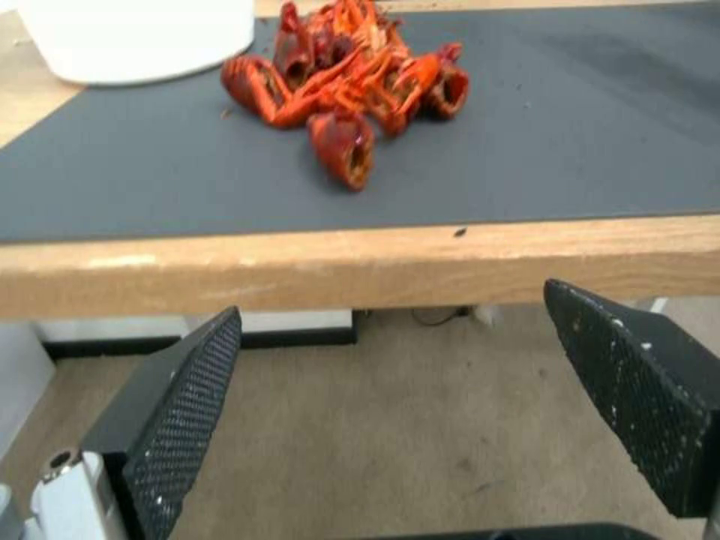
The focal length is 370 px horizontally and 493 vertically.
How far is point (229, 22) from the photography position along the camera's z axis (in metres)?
0.32

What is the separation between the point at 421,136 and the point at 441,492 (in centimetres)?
78.9

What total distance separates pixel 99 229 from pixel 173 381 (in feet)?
0.40

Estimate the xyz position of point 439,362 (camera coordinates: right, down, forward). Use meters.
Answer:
(0.245, 0.200, 1.085)

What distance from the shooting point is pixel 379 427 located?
95.7 centimetres

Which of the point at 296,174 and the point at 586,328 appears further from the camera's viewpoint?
the point at 296,174

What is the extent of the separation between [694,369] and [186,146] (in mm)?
243

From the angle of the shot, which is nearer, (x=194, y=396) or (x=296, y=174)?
(x=194, y=396)

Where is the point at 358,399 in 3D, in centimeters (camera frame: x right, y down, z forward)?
(0.3, 26.3, 101.4)

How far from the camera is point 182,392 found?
3.29 inches

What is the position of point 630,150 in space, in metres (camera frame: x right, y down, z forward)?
(0.158, -0.053, 0.207)

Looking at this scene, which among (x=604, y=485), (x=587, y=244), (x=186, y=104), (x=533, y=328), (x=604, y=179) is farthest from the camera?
(x=533, y=328)

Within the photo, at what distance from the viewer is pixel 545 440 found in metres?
0.93

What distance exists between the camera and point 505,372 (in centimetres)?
106.0

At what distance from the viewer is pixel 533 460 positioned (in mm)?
898

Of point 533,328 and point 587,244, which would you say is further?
point 533,328

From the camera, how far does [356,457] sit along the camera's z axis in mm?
909

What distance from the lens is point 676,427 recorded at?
69mm

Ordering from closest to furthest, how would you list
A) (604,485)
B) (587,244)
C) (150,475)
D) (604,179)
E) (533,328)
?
(150,475), (587,244), (604,179), (604,485), (533,328)

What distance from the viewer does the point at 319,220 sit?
17.1cm

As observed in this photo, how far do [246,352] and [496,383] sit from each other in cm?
75.1

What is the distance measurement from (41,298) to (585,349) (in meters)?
0.21

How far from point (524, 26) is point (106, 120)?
417 mm
